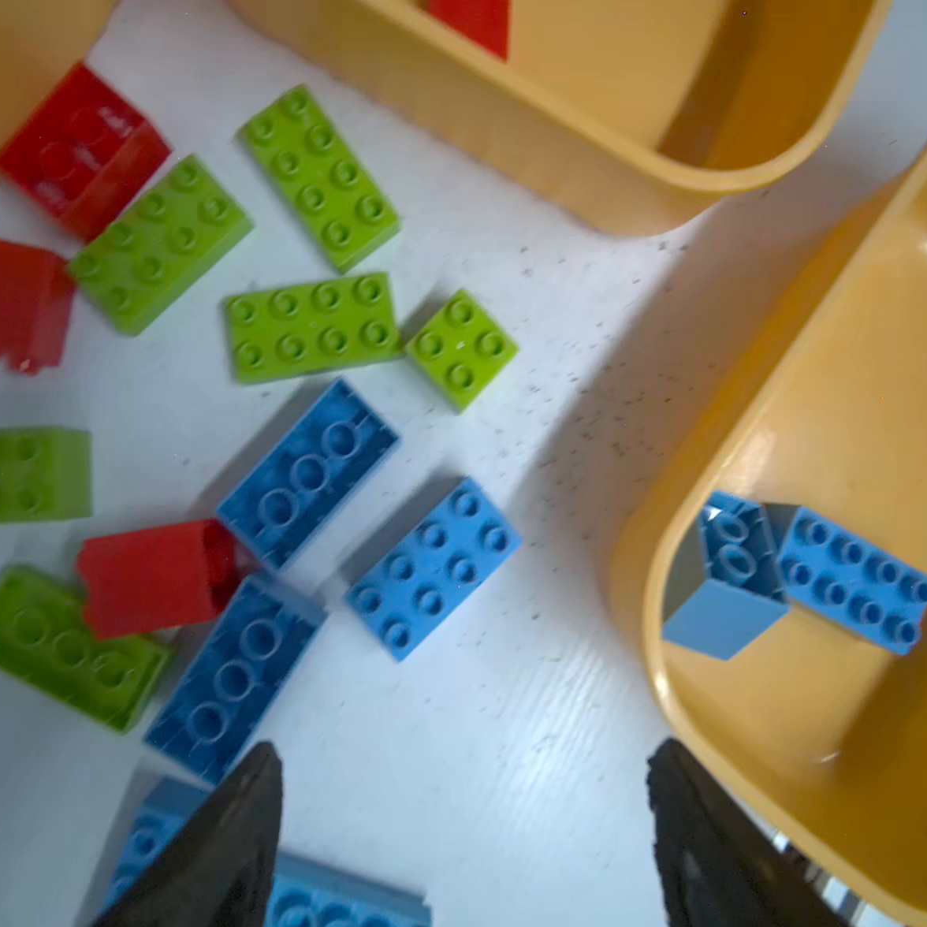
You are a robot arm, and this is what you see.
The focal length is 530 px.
Query: If the red lego located at (87, 149) had been mistakenly moved to exactly where the blue brick located at (413, 589) is, which way would it need to go back in the image, right or left?
Result: left
Query: If the wrist rolled 180 degrees so the camera is upside down, would the green brick located at (176, 231) show up to the right or left of the blue brick located at (413, 589)?
Result: right
